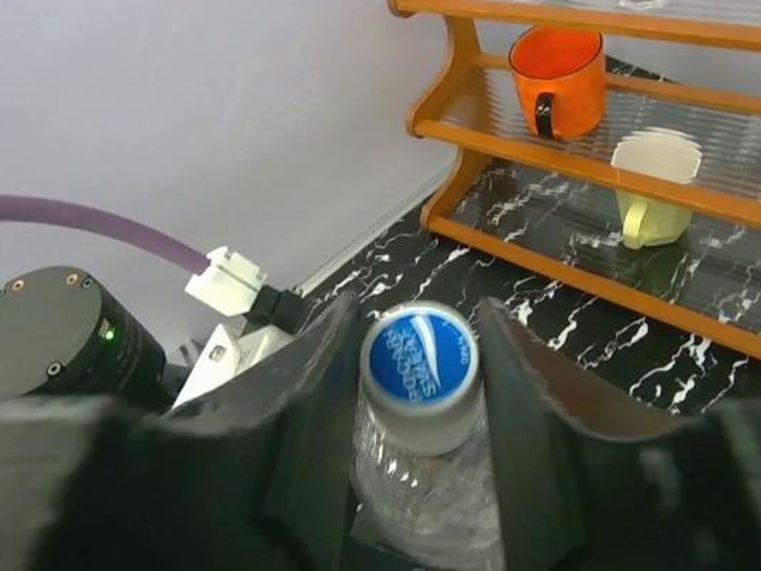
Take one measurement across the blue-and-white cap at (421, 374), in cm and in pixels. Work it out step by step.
True size: about 3.7 cm
Opposite edges: (421, 302), (421, 453)
Apparent size = 453 - 302 = 151 px
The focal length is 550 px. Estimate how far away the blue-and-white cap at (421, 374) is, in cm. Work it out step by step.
Depth = focal length * true size / apparent size = 550 * 3.7 / 151 = 13.5 cm
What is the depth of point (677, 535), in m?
0.04
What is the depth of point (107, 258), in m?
0.63
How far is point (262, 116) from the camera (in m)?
0.65
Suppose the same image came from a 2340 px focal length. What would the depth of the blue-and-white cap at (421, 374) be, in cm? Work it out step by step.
Depth = focal length * true size / apparent size = 2340 * 3.7 / 151 = 57.3 cm
